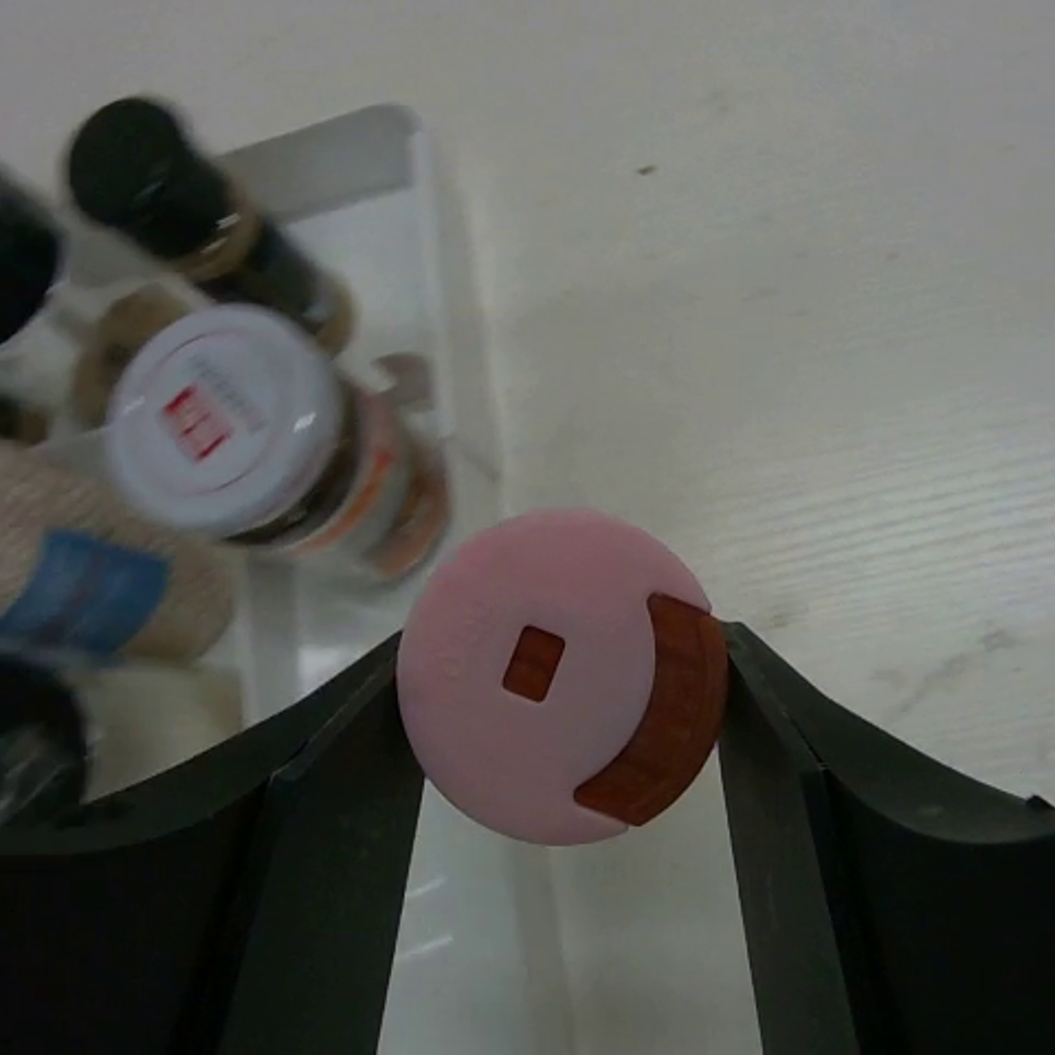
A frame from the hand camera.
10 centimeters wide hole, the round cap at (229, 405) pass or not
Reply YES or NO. YES
